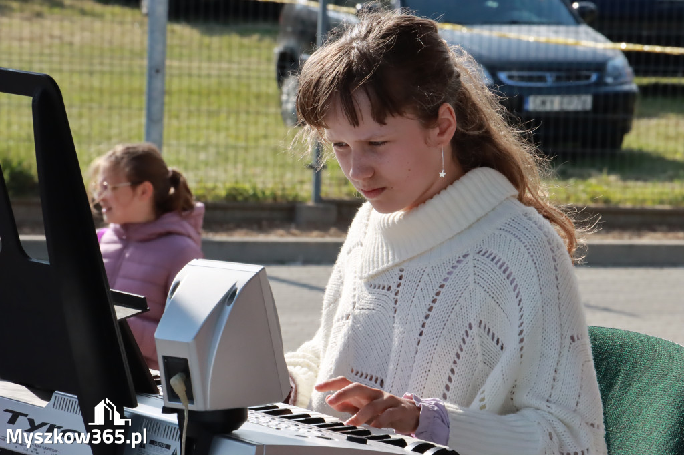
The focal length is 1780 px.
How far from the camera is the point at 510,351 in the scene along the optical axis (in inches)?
131

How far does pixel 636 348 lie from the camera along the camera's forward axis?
391cm

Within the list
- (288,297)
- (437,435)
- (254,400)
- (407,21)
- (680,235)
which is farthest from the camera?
(680,235)

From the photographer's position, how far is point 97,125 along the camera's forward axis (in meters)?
15.7

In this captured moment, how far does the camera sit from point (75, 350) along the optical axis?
2.07 m

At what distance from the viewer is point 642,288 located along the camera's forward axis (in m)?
12.2

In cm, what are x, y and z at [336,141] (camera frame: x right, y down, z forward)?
(-1, -16, 336)

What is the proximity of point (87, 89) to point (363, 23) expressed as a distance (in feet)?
37.9

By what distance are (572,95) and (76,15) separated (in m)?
4.75

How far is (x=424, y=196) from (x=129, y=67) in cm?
1146

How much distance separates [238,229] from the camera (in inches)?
548

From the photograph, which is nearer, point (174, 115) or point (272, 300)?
point (272, 300)

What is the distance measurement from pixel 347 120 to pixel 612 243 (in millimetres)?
10528

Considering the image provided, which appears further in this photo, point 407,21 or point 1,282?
point 407,21

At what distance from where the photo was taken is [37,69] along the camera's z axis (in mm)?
15765

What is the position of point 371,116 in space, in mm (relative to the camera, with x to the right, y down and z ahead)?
(54, -206, 3297)

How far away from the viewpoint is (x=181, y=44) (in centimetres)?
1561

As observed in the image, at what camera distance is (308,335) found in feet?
32.2

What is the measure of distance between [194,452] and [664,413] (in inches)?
69.1

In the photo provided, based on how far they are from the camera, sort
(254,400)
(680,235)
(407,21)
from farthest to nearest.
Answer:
(680,235) → (407,21) → (254,400)

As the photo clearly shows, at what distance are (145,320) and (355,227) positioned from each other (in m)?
2.04

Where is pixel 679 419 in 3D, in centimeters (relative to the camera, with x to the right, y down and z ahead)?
(66, 38, 350)
